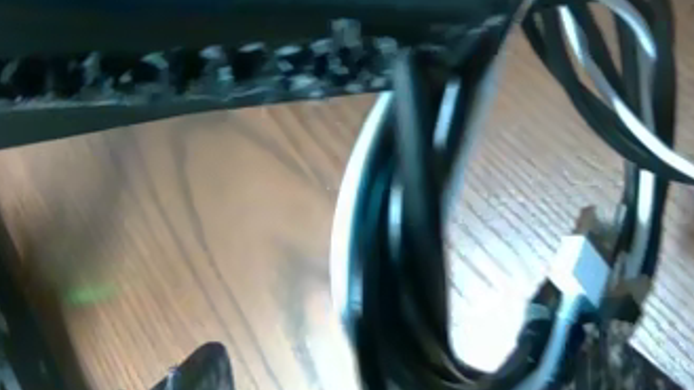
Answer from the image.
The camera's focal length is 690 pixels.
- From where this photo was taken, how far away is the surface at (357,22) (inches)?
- 2.8 inches.
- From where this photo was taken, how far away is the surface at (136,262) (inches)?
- 15.0 inches.
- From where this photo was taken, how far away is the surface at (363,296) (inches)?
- 3.7 inches.
